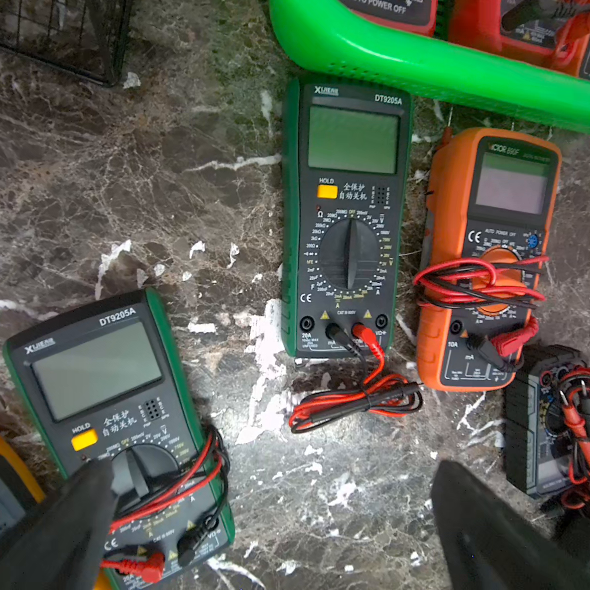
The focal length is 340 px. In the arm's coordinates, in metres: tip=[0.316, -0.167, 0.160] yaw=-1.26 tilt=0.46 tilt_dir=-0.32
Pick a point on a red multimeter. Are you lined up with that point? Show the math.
Red multimeter: at (401, 9)
Where the gripper would land: (212, 343)
Offset right in the picture ≈ 0.105 m
Offset up in the picture ≈ 0.188 m
Picture right, in the arm's axes = (cos(yaw), sin(yaw)) = (cos(-1.26), sin(-1.26)) = (0.306, -0.952)
Picture up, in the arm's axes = (-sin(yaw), cos(yaw)) = (0.952, 0.306)
Move = offset right × picture right + offset up × picture up = 0.105 × (0.306, -0.952) + 0.188 × (0.952, 0.306) = (0.211, -0.042) m
Goal = tip + move = (0.316, -0.167) + (0.211, -0.042) = (0.527, -0.209) m
Distance to move = √(0.211² + (-0.042)²) = 0.215 m
Lined up (within 0.02 m)? 0.215 ≥ 0.02, so no
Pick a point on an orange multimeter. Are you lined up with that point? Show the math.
Orange multimeter: at (495, 170)
Where the gripper would land: (212, 343)
Offset right in the picture ≈ 0.183 m
Offset up in the picture ≈ 0.110 m
Picture right, in the arm's axes = (cos(yaw), sin(yaw)) = (cos(-1.26), sin(-1.26)) = (0.306, -0.952)
Picture up, in the arm's axes = (-sin(yaw), cos(yaw)) = (0.952, 0.306)
Move = offset right × picture right + offset up × picture up = 0.183 × (0.306, -0.952) + 0.110 × (0.952, 0.306) = (0.161, -0.141) m
Goal = tip + move = (0.316, -0.167) + (0.161, -0.141) = (0.477, -0.308) m
Distance to move = √(0.161² + (-0.141)²) = 0.214 m
Lined up (within 0.02 m)? 0.214 ≥ 0.02, so no
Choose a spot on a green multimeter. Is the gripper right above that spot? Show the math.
Green multimeter: at (94, 365)
Where the gripper would land: (212, 343)
Offset right in the picture ≈ -0.070 m
Offset up in the picture ≈ -0.001 m
Picture right, in the arm's axes = (cos(yaw), sin(yaw)) = (cos(-1.26), sin(-1.26)) = (0.306, -0.952)
Picture up, in the arm's axes = (-sin(yaw), cos(yaw)) = (0.952, 0.306)
Move = offset right × picture right + offset up × picture up = -0.070 × (0.306, -0.952) + (-0.001) × (0.952, 0.306) = (-0.022, 0.066) m
Goal = tip + move = (0.316, -0.167) + (-0.022, 0.066) = (0.294, -0.101) m
Distance to move = √((-0.022)² + 0.066²) = 0.070 m
Lined up (within 0.02 m)? 0.070 ≥ 0.02, so no
